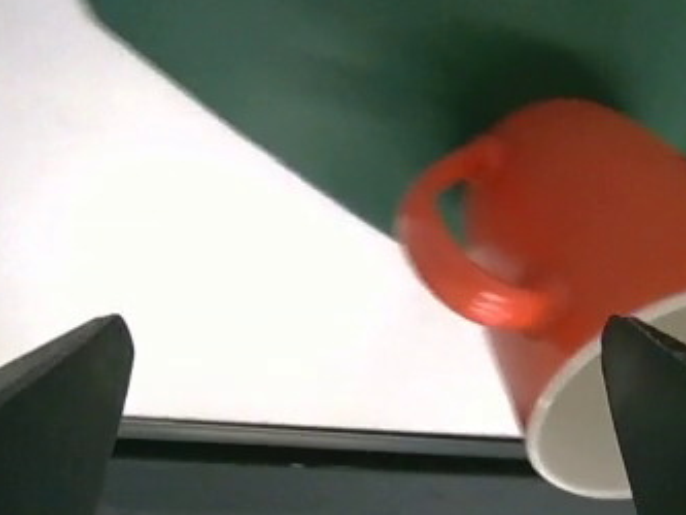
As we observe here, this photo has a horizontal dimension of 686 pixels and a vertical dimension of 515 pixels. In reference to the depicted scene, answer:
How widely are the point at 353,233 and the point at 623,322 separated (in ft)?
0.49

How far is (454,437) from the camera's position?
37.0 cm

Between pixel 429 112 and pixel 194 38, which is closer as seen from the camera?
pixel 194 38

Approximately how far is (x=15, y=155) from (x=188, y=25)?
0.07 m

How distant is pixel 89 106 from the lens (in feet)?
0.76

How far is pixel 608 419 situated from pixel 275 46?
0.14 meters

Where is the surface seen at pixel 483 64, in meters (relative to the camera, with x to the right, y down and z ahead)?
(0.042, -0.058, 0.241)

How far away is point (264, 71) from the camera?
23.2cm

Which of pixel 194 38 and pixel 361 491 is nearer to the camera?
pixel 194 38

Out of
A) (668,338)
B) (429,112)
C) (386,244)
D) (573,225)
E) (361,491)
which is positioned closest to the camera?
(668,338)

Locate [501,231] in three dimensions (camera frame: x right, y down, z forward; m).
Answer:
(0.042, -0.007, 0.214)

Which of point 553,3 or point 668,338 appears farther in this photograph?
point 553,3

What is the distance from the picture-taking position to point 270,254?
0.28 m

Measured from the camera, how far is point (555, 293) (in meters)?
0.19

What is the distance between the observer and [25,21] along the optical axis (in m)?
0.21

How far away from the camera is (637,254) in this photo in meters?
0.18

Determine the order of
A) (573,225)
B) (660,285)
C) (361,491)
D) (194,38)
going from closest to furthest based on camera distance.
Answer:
(660,285) < (573,225) < (194,38) < (361,491)

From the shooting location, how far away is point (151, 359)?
30.5 centimetres

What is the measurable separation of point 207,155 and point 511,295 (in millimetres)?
112

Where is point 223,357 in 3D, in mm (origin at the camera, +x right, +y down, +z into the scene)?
(-45, 38, 311)

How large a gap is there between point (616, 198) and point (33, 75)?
6.27 inches

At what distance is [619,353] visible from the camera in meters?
0.14

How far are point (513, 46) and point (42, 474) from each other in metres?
0.18
